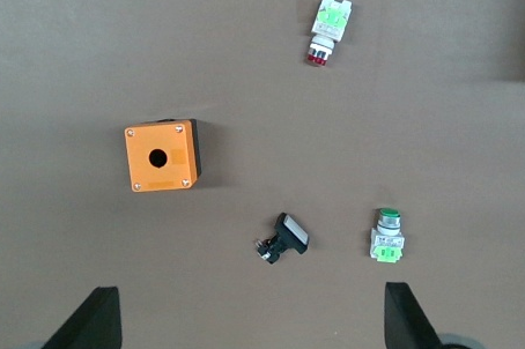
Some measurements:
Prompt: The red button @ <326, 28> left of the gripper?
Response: no

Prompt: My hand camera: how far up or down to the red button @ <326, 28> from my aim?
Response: up by 0.145 meters

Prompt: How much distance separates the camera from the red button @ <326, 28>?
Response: 0.535 meters

